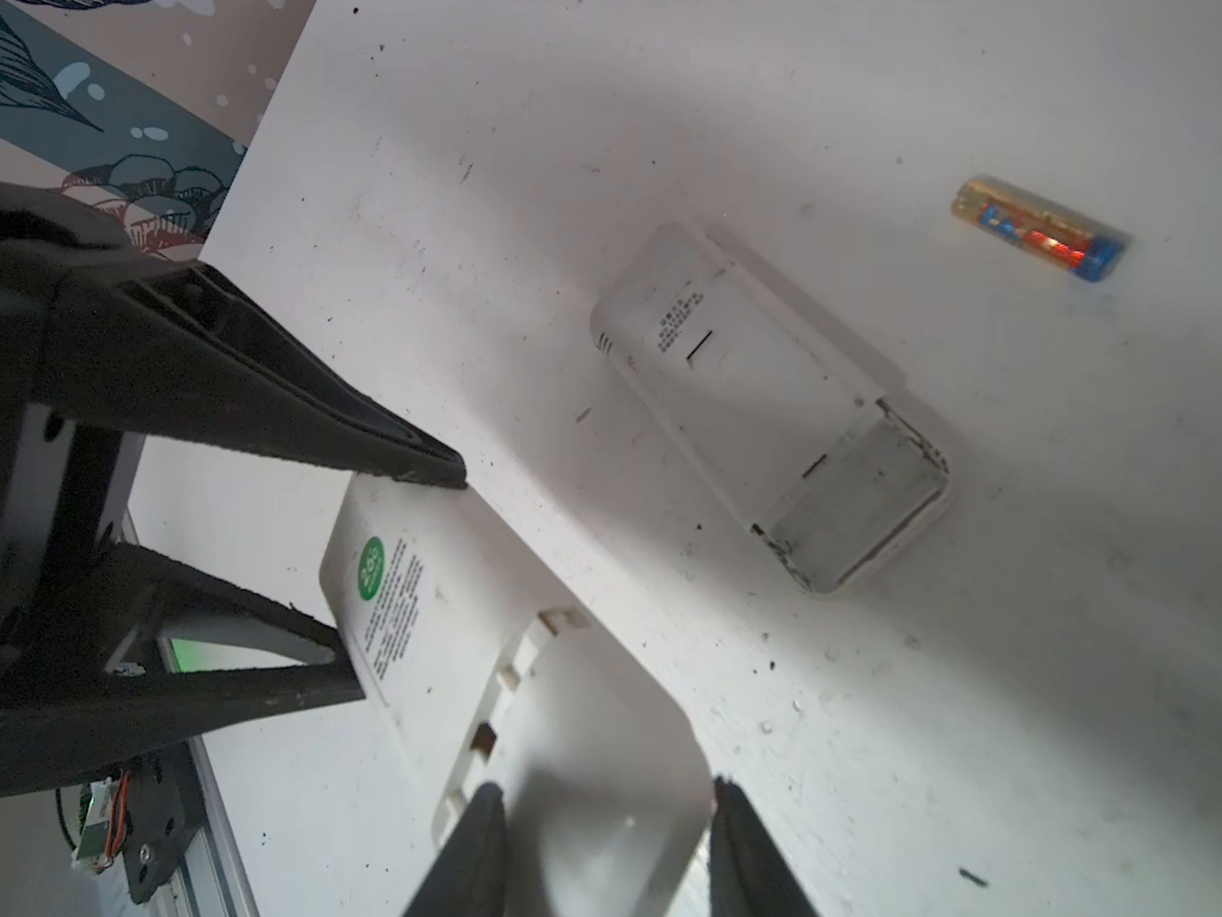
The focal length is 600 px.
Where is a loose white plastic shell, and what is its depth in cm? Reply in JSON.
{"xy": [767, 410], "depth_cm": 18.1}
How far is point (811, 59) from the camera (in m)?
0.214
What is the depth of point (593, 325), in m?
0.227
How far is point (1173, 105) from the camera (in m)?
0.154
